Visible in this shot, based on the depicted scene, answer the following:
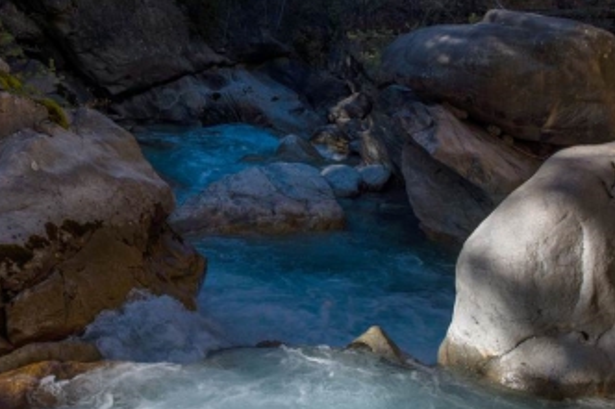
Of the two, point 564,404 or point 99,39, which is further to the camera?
point 99,39

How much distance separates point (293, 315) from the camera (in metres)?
8.54

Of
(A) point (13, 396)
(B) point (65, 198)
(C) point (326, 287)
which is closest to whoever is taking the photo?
(A) point (13, 396)

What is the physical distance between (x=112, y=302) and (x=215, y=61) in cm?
1337

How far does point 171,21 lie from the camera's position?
1911 cm

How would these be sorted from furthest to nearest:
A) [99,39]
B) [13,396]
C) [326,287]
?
[99,39] > [326,287] > [13,396]

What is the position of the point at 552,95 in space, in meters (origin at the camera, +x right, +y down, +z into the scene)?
(3.07, -1.37, 10.83)

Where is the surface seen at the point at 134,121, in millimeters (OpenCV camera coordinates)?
(-3695, -1777, 17962)

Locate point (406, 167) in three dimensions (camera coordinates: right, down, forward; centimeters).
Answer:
(133, -50, 1159)

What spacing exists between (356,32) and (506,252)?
1268 centimetres

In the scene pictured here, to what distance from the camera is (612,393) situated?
21.5 feet

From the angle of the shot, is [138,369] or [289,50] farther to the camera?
[289,50]

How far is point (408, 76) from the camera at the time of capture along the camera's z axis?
11371 millimetres

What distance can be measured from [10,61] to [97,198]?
10061 mm

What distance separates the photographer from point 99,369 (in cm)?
633

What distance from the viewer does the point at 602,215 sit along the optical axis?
6767mm

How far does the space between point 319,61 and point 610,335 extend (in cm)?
1627

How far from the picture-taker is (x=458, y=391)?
260 inches

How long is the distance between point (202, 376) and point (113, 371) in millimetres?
693

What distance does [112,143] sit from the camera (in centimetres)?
824

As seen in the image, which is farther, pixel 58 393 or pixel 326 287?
pixel 326 287

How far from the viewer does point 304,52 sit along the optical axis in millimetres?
22194

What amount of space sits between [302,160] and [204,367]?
333 inches
